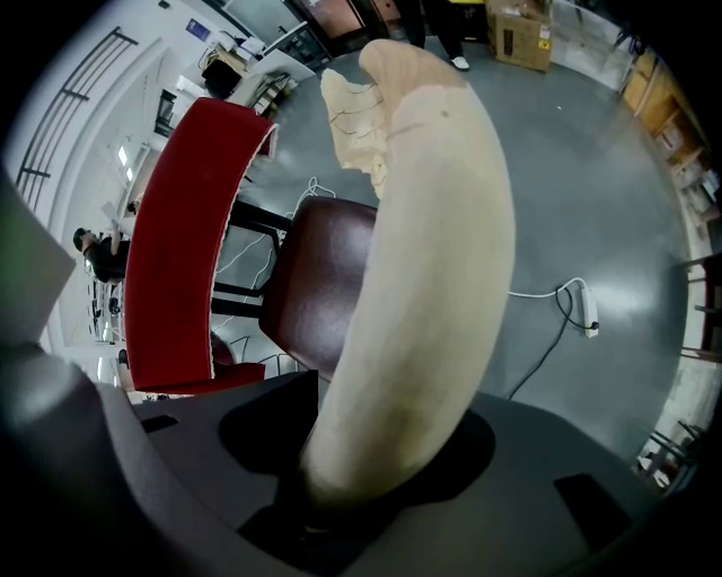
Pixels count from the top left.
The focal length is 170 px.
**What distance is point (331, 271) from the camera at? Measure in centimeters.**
Approx. 36.0 cm.

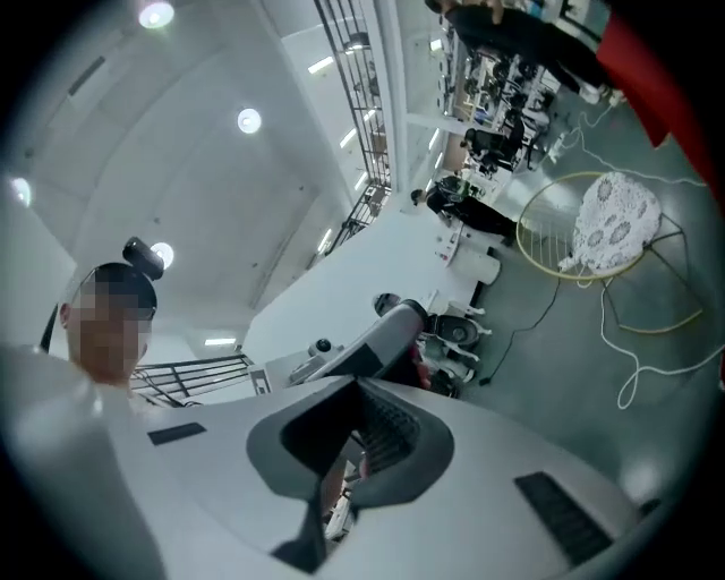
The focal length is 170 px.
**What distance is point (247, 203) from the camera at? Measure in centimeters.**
Approx. 353.1 cm.

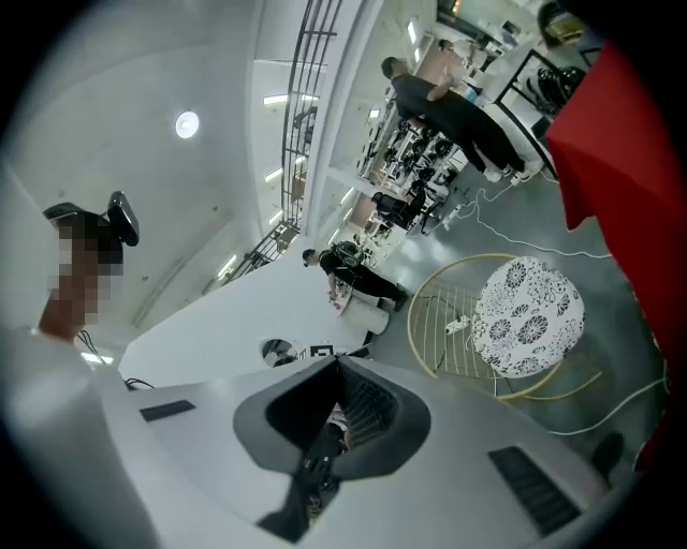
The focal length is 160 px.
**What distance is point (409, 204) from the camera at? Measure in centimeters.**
Approx. 270.7 cm.

